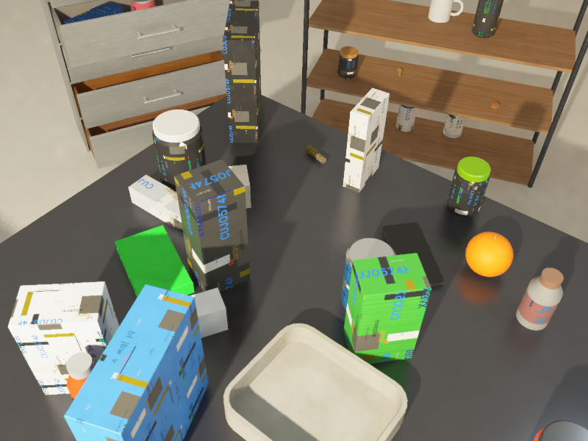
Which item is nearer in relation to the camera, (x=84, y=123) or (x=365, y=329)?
(x=365, y=329)

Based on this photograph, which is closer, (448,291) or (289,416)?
(289,416)

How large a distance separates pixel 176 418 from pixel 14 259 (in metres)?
0.454

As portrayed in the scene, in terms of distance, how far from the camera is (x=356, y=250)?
0.886 m

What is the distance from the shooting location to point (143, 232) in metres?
1.019

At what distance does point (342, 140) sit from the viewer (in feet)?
4.103

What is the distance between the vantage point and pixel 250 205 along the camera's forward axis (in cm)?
109.8

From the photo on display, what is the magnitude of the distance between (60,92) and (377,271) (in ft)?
6.848

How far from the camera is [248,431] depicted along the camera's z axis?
767mm

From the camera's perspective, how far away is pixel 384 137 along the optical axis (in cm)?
228.2

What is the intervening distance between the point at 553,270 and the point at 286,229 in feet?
1.439

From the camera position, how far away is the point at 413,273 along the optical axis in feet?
2.576

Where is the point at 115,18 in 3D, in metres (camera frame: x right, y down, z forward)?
(-0.522, -0.589, 1.761)

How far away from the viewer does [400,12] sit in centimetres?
203.4

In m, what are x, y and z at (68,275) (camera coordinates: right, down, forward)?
(-0.368, 0.089, 0.985)

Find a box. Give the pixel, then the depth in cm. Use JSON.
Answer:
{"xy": [242, 70], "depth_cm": 111.9}

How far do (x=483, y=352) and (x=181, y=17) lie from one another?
55.38 inches
